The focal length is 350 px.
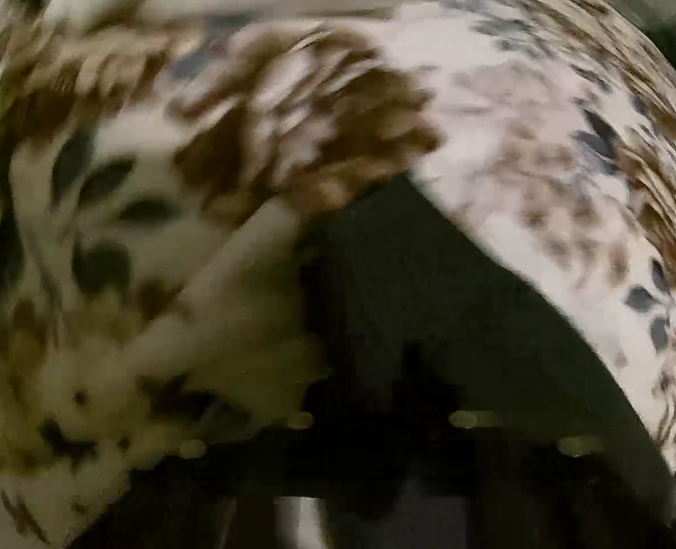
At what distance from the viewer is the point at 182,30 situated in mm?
142

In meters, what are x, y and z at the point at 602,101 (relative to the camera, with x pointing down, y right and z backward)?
(-0.134, 0.201, -0.188)

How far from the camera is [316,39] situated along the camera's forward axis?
152 mm

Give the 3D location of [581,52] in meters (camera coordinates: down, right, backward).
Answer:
(-0.199, 0.213, -0.210)

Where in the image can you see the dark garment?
(432, 284)

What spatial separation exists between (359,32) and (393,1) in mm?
29

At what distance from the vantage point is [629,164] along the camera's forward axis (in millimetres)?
169

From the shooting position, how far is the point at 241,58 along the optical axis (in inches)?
5.59

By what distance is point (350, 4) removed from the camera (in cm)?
13.9

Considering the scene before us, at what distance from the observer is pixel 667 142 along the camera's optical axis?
208 millimetres

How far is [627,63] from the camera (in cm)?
26.0

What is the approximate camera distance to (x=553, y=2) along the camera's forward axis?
24.7 centimetres
